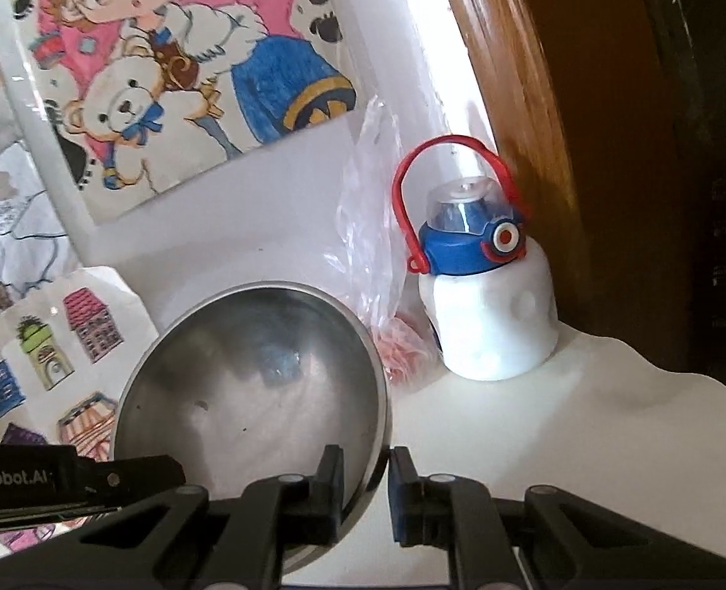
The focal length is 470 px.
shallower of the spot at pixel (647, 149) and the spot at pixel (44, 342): the spot at pixel (44, 342)
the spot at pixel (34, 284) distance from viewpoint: 32.0 cm
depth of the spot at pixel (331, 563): 27.9 cm
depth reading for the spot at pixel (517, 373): 37.8 cm
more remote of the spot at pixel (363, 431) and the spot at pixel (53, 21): the spot at pixel (53, 21)
